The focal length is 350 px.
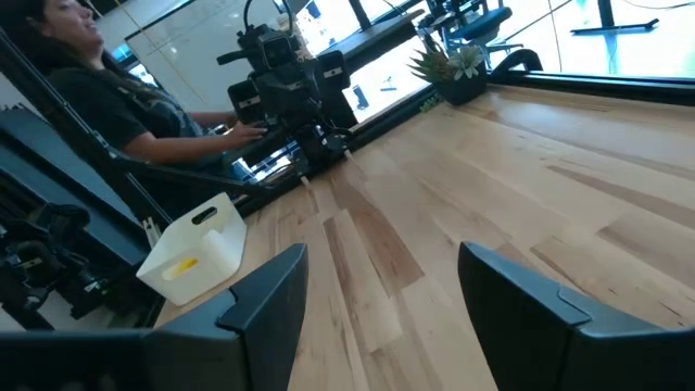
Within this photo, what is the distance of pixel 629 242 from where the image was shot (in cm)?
27.1

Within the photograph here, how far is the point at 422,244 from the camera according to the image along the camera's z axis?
0.387 m

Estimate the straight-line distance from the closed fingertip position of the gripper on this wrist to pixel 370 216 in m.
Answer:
0.384

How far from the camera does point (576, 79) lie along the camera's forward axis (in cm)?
50.0

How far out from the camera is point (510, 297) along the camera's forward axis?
0.252 feet

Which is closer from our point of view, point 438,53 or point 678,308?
point 678,308

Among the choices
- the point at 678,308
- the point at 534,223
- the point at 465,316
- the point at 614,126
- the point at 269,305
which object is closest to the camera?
the point at 269,305

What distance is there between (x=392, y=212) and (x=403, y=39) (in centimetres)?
85.5

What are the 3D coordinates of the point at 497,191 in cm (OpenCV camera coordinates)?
(16.3, -0.6, 39.9)

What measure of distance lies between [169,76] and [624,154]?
3570 millimetres

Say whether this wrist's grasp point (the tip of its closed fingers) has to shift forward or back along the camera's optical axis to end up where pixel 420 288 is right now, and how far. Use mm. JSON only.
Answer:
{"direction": "forward", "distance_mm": 229}

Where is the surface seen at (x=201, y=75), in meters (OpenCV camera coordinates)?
(-1.382, -1.102, 3.176)

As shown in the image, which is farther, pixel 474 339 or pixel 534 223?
pixel 534 223

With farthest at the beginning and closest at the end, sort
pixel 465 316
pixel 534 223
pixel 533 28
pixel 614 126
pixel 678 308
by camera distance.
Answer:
pixel 533 28
pixel 614 126
pixel 534 223
pixel 465 316
pixel 678 308

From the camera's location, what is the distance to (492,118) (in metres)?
0.549

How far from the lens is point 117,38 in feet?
9.919

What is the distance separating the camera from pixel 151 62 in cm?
310.3

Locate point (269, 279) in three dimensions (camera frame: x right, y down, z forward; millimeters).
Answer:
(-19, 19, 80)

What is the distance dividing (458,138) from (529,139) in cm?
11.8

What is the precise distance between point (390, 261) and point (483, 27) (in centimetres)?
333.0

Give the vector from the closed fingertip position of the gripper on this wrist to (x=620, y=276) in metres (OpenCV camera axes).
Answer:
(0.183, 0.039, 0.144)

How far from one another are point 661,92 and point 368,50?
0.841m

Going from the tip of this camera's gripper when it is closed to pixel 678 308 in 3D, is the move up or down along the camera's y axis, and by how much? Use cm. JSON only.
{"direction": "down", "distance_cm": 5.2}

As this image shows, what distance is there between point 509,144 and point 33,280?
37.19 inches

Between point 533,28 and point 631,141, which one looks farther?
point 533,28

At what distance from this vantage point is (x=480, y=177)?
17.21 inches

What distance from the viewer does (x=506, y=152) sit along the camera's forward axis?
0.453 m
